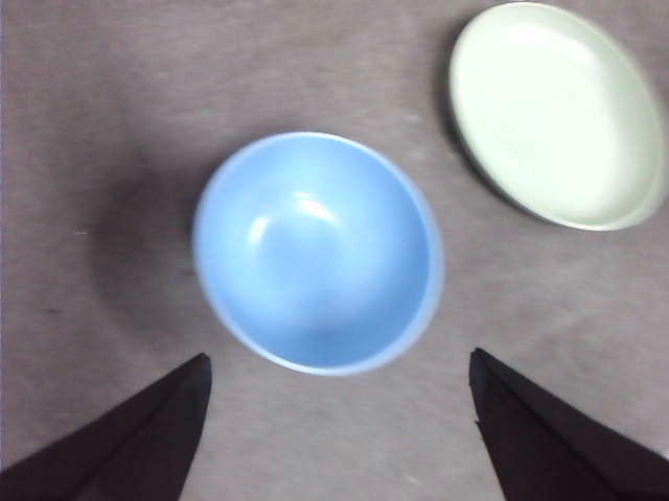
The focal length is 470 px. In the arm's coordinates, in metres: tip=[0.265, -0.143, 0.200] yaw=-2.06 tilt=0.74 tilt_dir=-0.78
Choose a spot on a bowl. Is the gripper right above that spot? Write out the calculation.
Bowl: pixel (317, 251)
Going straight down, the gripper lands at: (271, 399)
Error right in the image ≈ 0.024 m
Error up in the image ≈ 0.090 m
Image right, in the arm's axes = (cos(yaw), sin(yaw)) = (cos(-2.06), sin(-2.06)) = (-0.470, -0.883)
Image up, in the arm's axes = (-sin(yaw), cos(yaw)) = (0.883, -0.470)
Move = error right × image right + error up × image up = 0.024 × (-0.470, -0.883) + 0.090 × (0.883, -0.470) = (0.068, -0.063) m
New position = tip + move = (0.265, -0.143) + (0.068, -0.063) = (0.333, -0.206) m
Length of the move = √(0.068² + (-0.063)²) = 0.093 m
Lined up (within 0.02 m)? 0.093 ≥ 0.02, so no
